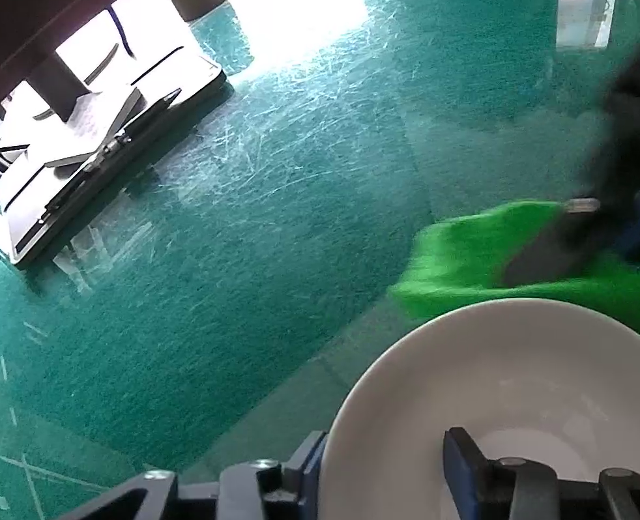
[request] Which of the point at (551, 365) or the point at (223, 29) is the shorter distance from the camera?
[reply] point at (551, 365)
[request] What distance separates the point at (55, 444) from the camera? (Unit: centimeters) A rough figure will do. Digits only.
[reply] 24
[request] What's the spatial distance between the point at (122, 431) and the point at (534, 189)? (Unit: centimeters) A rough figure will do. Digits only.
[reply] 24
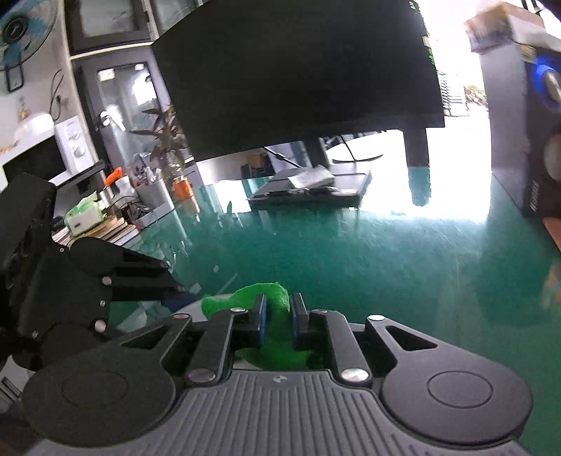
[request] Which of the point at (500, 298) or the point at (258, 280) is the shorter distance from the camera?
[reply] point at (500, 298)
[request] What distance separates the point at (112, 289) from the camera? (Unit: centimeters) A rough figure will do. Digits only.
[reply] 16
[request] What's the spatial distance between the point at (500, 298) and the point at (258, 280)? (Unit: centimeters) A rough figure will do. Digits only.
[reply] 26
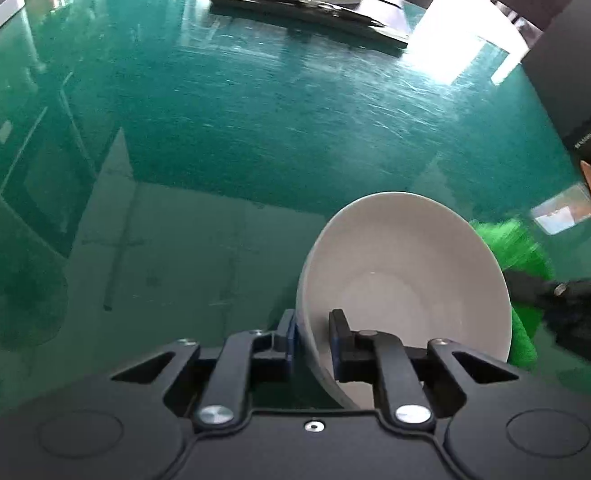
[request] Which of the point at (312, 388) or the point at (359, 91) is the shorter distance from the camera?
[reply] point at (312, 388)
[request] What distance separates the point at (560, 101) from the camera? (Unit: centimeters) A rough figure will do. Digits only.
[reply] 35
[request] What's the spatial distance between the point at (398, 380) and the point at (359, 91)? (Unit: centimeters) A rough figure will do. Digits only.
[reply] 26
